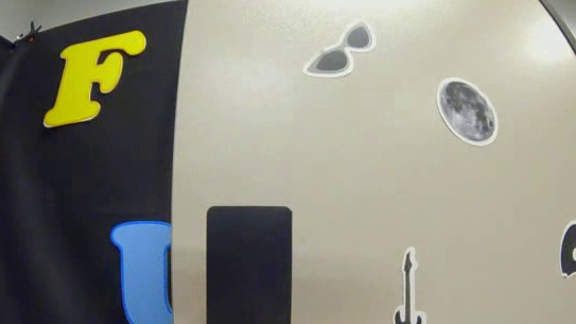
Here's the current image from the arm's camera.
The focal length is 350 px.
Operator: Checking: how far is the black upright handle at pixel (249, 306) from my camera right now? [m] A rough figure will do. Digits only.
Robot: 0.10
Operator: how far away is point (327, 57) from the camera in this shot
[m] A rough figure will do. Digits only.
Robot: 0.19
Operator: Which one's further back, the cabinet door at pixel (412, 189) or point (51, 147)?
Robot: point (51, 147)
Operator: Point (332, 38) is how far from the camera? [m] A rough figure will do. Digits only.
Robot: 0.19
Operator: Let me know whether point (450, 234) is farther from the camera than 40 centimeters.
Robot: No.
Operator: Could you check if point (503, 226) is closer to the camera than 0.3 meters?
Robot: Yes.
